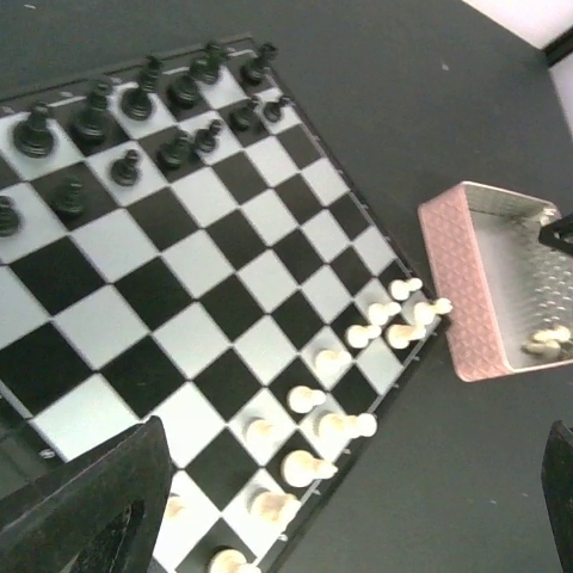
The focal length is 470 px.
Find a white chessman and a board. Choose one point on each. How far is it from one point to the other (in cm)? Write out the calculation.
White chessman: pixel (301, 468), depth ≈ 26.1 cm
Board: pixel (182, 303), depth ≈ 25.8 cm
Offset across the image ≈ 11.3 cm
Depth offset = 26.1 - 25.8 = 0.3 cm
Distance = √(offset across the image² + depth offset²) = √(11.3² + 0.3²) = 11.3 cm
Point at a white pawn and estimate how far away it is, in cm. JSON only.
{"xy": [303, 399], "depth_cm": 27.9}
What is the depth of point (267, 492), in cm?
25.3
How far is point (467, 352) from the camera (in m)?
0.397
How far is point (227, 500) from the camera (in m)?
0.242
